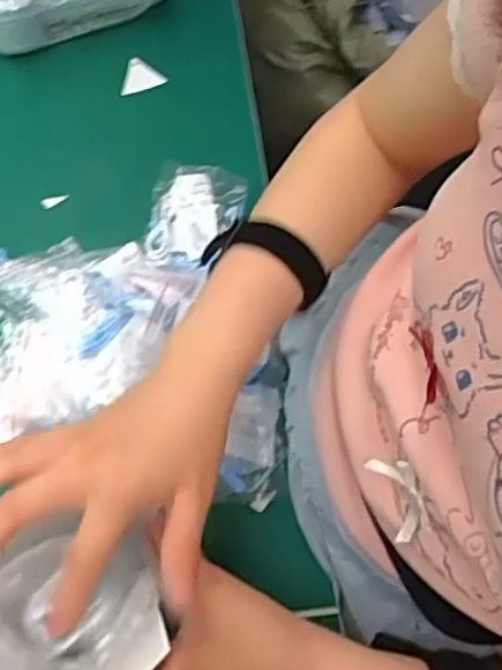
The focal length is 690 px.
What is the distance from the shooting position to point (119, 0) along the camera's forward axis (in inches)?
23.36

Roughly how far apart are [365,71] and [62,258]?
59.4 cm

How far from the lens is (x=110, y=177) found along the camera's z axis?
63.1cm

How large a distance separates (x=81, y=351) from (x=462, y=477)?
307 mm

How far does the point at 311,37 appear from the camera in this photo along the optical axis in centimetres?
98.7

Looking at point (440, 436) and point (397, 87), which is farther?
point (397, 87)

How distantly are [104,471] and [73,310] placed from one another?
24.1cm

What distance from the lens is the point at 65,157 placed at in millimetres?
614

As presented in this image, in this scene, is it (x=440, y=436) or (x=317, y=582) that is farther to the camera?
(x=317, y=582)

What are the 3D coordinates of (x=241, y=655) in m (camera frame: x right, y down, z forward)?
(-0.007, 0.154, 0.367)

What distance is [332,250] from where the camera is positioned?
408 millimetres

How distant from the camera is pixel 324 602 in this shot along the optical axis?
0.551 m

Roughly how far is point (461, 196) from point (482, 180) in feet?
0.050

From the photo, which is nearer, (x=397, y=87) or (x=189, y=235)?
(x=397, y=87)

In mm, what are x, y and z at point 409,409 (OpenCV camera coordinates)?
(76, 34, 360)

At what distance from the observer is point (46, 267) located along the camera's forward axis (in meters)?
0.556

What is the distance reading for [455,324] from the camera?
28.2cm

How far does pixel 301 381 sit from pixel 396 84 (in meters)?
0.219

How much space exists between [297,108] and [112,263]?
22.60 inches

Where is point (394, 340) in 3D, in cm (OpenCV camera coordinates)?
(7.4, 0.0, 38.3)

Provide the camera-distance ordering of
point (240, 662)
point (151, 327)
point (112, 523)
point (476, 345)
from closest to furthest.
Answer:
point (476, 345), point (112, 523), point (240, 662), point (151, 327)

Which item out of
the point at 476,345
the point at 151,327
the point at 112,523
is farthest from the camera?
the point at 151,327

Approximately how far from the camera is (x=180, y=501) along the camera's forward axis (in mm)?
331
